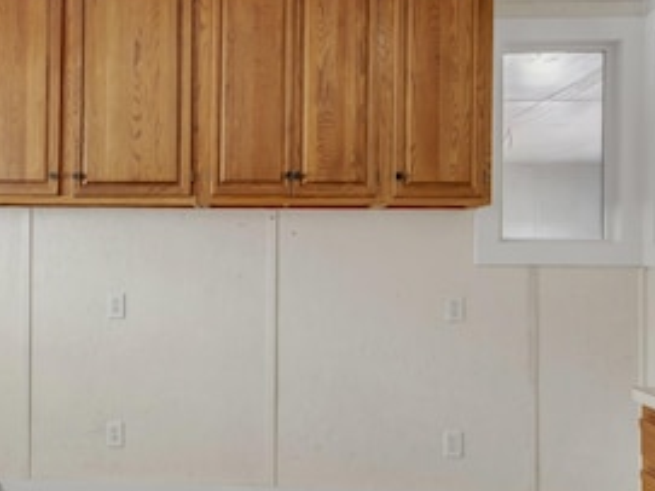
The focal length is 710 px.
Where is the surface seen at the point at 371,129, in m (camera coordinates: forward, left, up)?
(3.24, -0.18, 0.52)

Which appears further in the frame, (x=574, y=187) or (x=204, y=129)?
(x=574, y=187)

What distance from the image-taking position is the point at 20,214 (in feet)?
11.2

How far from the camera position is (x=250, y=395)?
350 centimetres

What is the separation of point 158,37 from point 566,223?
2.19 meters

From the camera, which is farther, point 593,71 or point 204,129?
point 593,71

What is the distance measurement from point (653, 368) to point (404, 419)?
45.7 inches

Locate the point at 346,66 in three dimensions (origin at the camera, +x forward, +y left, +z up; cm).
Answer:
(324, -7, 80)

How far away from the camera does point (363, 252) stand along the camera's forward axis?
11.7ft

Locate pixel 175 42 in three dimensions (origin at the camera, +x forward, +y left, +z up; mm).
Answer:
(3168, 704, 926)

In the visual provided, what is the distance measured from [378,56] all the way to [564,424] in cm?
197

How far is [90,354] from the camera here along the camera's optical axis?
11.3 feet

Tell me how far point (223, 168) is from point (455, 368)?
4.93ft

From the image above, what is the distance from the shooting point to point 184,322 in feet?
11.4

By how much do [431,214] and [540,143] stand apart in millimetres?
620

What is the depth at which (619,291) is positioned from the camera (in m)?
3.64

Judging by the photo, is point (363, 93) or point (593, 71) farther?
point (593, 71)

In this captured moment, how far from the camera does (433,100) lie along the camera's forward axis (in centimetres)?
326

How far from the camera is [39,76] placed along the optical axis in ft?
10.2

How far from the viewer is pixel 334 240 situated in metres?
3.55

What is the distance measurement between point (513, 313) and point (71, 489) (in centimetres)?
236
